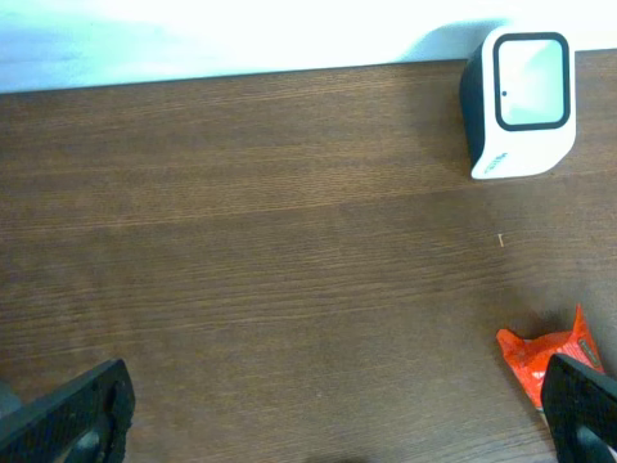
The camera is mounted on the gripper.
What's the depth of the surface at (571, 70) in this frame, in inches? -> 14.3 in
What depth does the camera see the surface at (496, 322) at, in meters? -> 0.389 m
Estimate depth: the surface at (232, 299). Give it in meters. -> 0.392 m
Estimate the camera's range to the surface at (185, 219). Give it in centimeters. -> 40.9 cm
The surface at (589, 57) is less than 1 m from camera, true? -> yes
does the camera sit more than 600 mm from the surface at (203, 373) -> no
